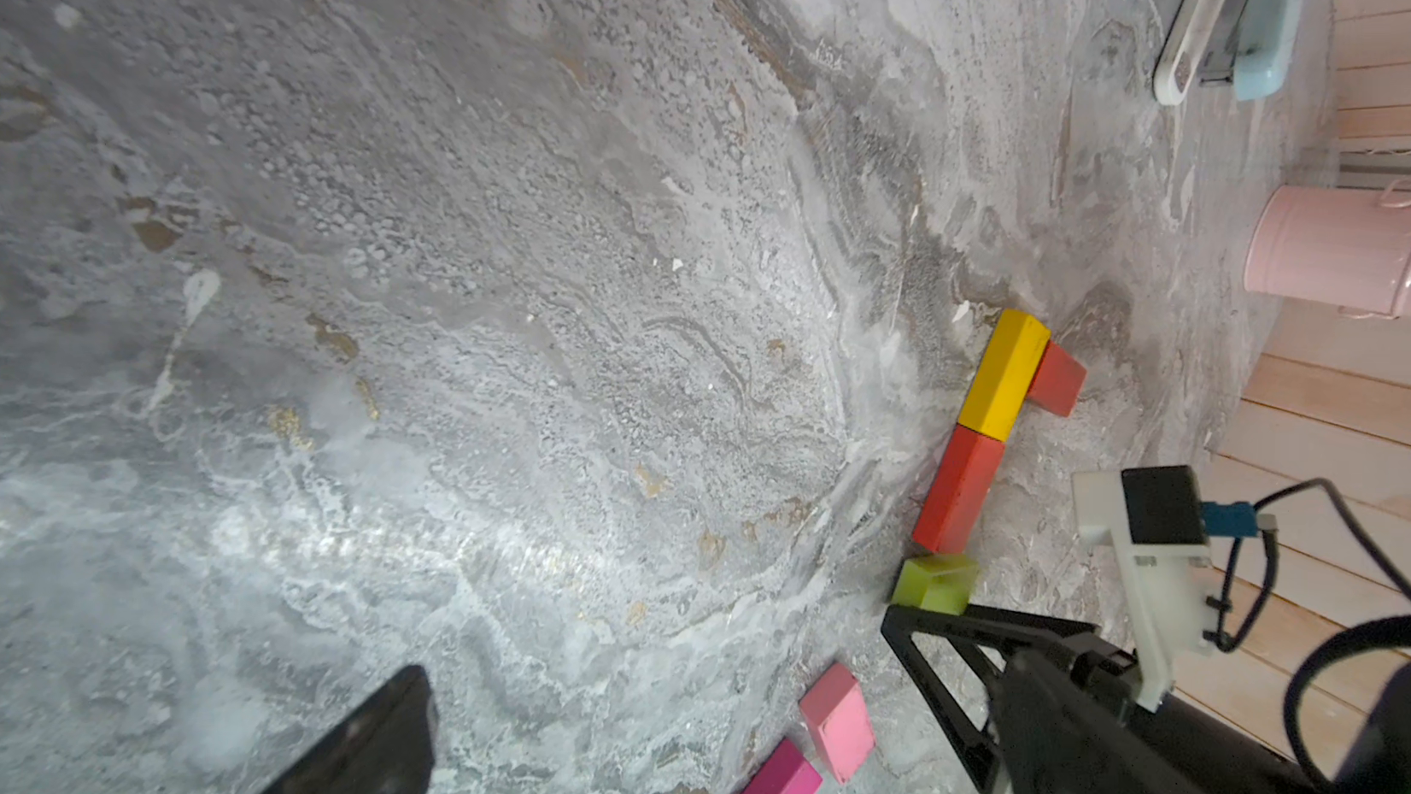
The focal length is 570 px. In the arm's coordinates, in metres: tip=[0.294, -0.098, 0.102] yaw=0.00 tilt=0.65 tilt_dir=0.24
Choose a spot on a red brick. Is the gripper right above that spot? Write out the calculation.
Red brick: at (969, 463)
Where the gripper would land: (534, 464)
Offset right in the picture ≈ 0.206 m
Offset up in the picture ≈ -0.061 m
Picture right, in the arm's axes = (cos(yaw), sin(yaw)) = (cos(0.00), sin(0.00)) = (1.000, 0.000)
Picture up, in the arm's axes = (-sin(yaw), cos(yaw)) = (0.000, 1.000)
Move = offset right × picture right + offset up × picture up = 0.206 × (1.000, 0.000) + (-0.061) × (0.000, 1.000) = (0.206, -0.061) m
New position = tip + move = (0.294, -0.098) + (0.206, -0.061) = (0.500, -0.159) m
Length of the move = √(0.206² + (-0.061)²) = 0.215 m
Lined up (within 0.02 m)? 0.215 ≥ 0.02, so no
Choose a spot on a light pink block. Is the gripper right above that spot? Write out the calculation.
Light pink block: at (833, 705)
Where the gripper would land: (534, 464)
Offset right in the picture ≈ 0.121 m
Offset up in the picture ≈ -0.154 m
Picture right, in the arm's axes = (cos(yaw), sin(yaw)) = (cos(0.00), sin(0.00)) = (1.000, 0.000)
Picture up, in the arm's axes = (-sin(yaw), cos(yaw)) = (0.000, 1.000)
Move = offset right × picture right + offset up × picture up = 0.121 × (1.000, 0.000) + (-0.154) × (0.000, 1.000) = (0.121, -0.154) m
New position = tip + move = (0.294, -0.098) + (0.121, -0.154) = (0.415, -0.252) m
Length of the move = √(0.121² + (-0.154)²) = 0.196 m
Lined up (within 0.02 m)? 0.196 ≥ 0.02, so no
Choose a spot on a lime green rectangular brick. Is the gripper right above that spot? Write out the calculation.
Lime green rectangular brick: at (935, 577)
Where the gripper would land: (534, 464)
Offset right in the picture ≈ 0.183 m
Offset up in the picture ≈ -0.111 m
Picture right, in the arm's axes = (cos(yaw), sin(yaw)) = (cos(0.00), sin(0.00)) = (1.000, 0.000)
Picture up, in the arm's axes = (-sin(yaw), cos(yaw)) = (0.000, 1.000)
Move = offset right × picture right + offset up × picture up = 0.183 × (1.000, 0.000) + (-0.111) × (0.000, 1.000) = (0.183, -0.111) m
New position = tip + move = (0.294, -0.098) + (0.183, -0.111) = (0.477, -0.209) m
Length of the move = √(0.183² + (-0.111)²) = 0.214 m
Lined up (within 0.02 m)? 0.214 ≥ 0.02, so no
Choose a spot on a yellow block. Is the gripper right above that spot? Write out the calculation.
Yellow block: at (1021, 338)
Where the gripper would land: (534, 464)
Offset right in the picture ≈ 0.234 m
Offset up in the picture ≈ -0.005 m (measured in the arm's xy plane; from this camera angle, the point appears above the landing spot)
Picture right, in the arm's axes = (cos(yaw), sin(yaw)) = (cos(0.00), sin(0.00)) = (1.000, 0.000)
Picture up, in the arm's axes = (-sin(yaw), cos(yaw)) = (0.000, 1.000)
Move = offset right × picture right + offset up × picture up = 0.234 × (1.000, 0.000) + (-0.005) × (0.000, 1.000) = (0.234, -0.005) m
New position = tip + move = (0.294, -0.098) + (0.234, -0.005) = (0.528, -0.103) m
Length of the move = √(0.234² + (-0.005)²) = 0.234 m
Lined up (within 0.02 m)? 0.234 ≥ 0.02, so no
